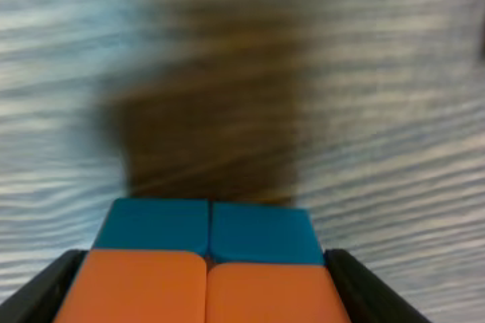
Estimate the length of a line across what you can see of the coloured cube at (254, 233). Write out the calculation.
True size ≈ 2.1 cm
Endpoints: (211, 232), (315, 235)
Size in pixels = sqrt((315 - 211)^2 + (235 - 232)^2) = 104 px
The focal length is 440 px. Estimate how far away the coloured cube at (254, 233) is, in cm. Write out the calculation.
Depth = focal length * true size / size in pixels = 440 * 2.1 / 104 = 8.9 cm
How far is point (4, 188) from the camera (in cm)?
12.4
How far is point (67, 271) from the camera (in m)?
0.081
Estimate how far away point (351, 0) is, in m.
0.107
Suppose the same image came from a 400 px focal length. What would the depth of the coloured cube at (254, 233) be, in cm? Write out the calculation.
Depth = focal length * true size / size in pixels = 400 * 2.1 / 104 = 8.1 cm
